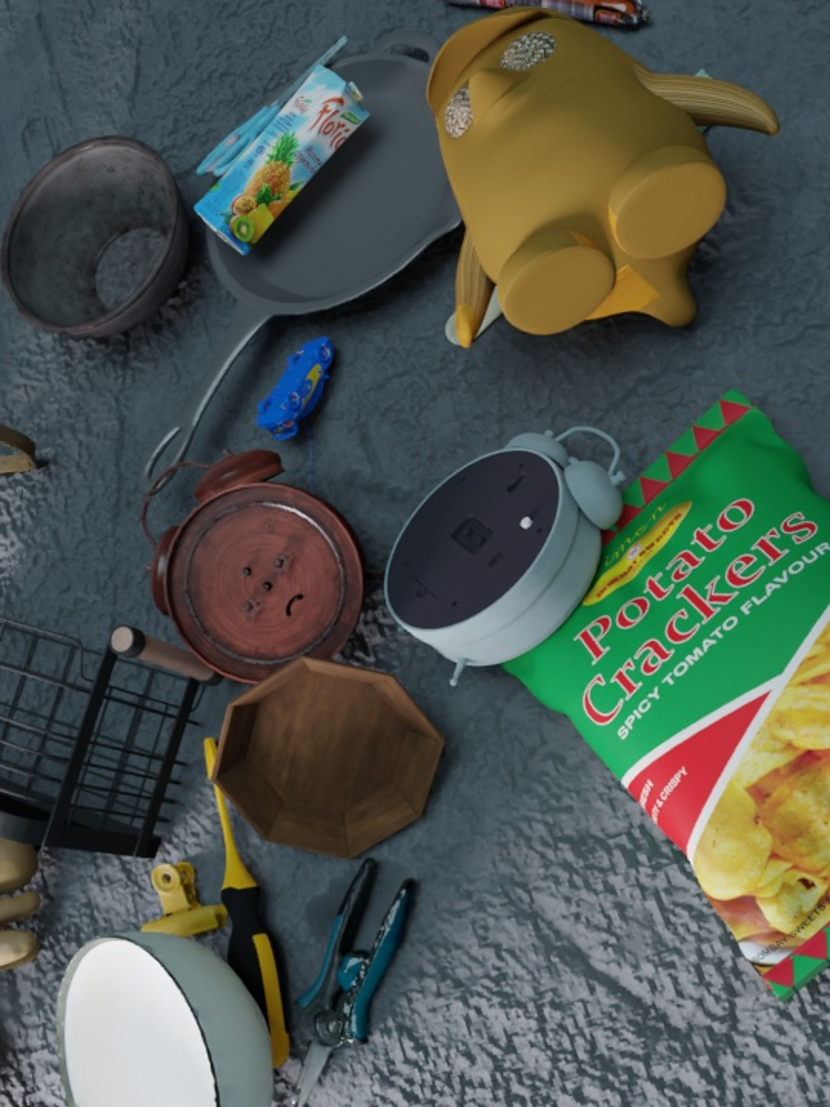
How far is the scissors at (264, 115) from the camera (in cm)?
95.2
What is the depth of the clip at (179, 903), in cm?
87.5
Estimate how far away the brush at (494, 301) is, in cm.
86.3
